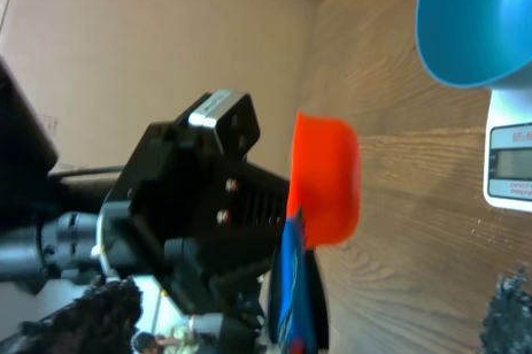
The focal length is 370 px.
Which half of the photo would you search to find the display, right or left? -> right
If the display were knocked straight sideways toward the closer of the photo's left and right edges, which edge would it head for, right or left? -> right
